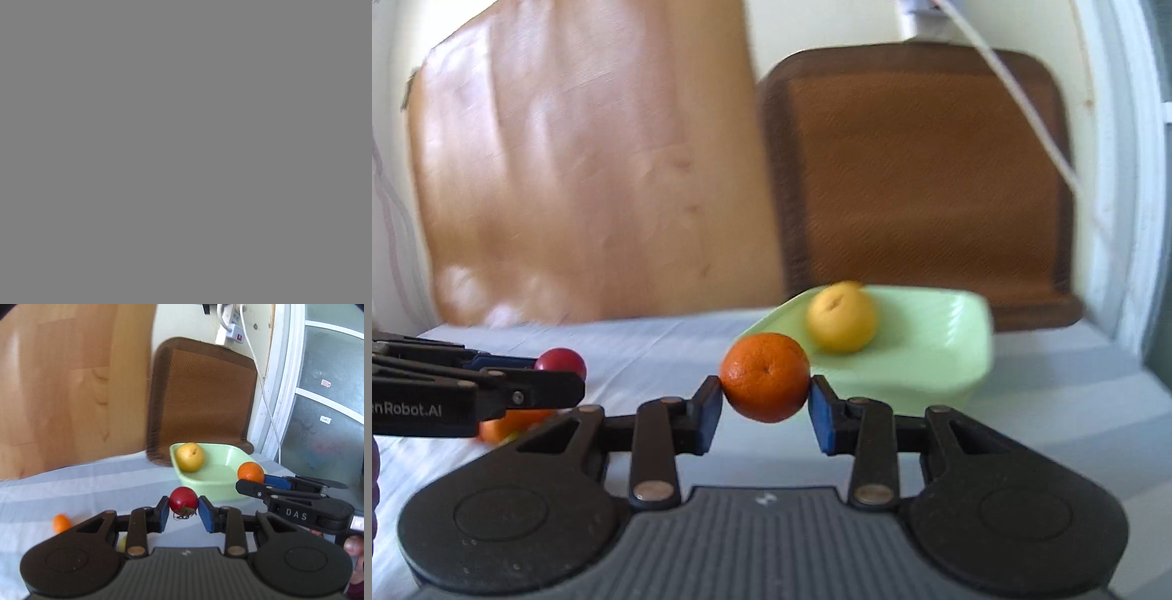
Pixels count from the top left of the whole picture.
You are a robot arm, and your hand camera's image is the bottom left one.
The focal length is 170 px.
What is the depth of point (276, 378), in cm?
51.3
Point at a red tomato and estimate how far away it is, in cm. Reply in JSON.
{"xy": [183, 501], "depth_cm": 14.2}
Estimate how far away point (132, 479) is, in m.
0.333
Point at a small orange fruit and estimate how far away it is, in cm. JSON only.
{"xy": [61, 523], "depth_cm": 17.3}
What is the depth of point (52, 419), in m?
0.276
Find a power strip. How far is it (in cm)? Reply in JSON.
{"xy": [229, 331], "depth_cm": 31.9}
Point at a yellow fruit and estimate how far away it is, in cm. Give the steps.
Position in the image: (190, 456)
Edges: (184, 443), (195, 471)
Span in the image = √((195 − 184)² + (471 − 443)²) = 30 px
Actual span ≈ 6.5 cm
Depth = focal length × actual span ÷ span in the image = 170 × 6.5 ÷ 30 = 36.8 cm
